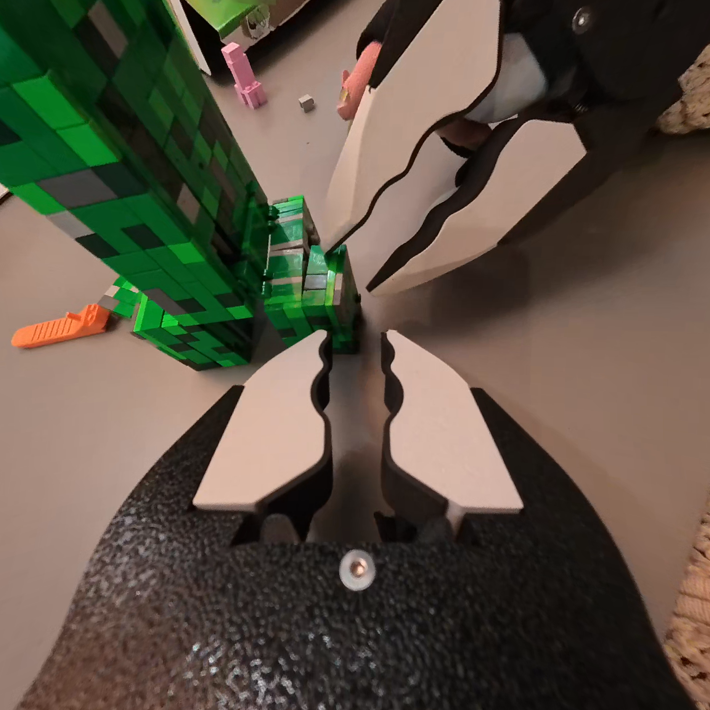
- Estimate the camera's range to the spot at column 393, row 124.
a: 3 in
b: 4 in
- b: 4 in
- Which object has the greater depth, the spot at column 652, row 122 or the spot at column 203, row 408?
a: the spot at column 652, row 122
b: the spot at column 203, row 408
- b: the spot at column 203, row 408
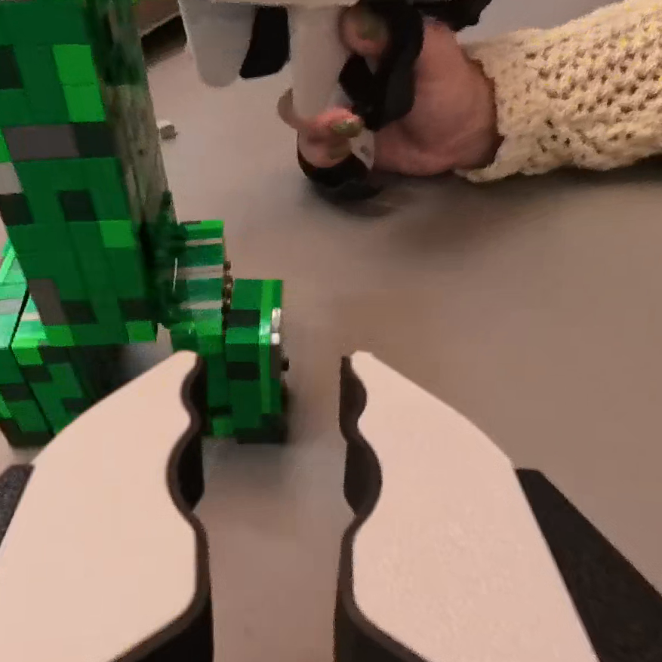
- Estimate the camera's range to the spot at column 258, row 23.
a: 6 in
b: 21 in
c: 11 in
- c: 11 in
- Which object has the greater depth, the spot at column 652, row 234 or the spot at column 77, row 597?
a: the spot at column 77, row 597
b: the spot at column 652, row 234
- b: the spot at column 652, row 234
